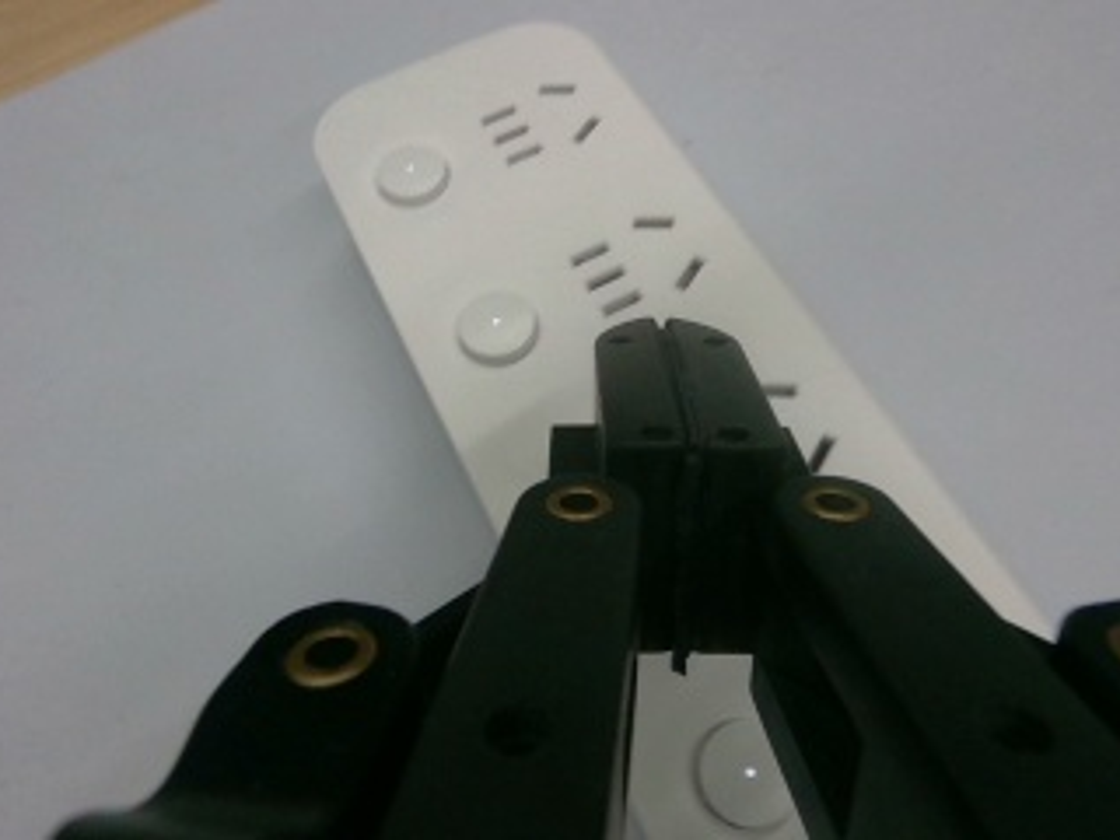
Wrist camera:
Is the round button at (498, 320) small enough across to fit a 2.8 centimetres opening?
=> yes
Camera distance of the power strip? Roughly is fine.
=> roughly 15 centimetres
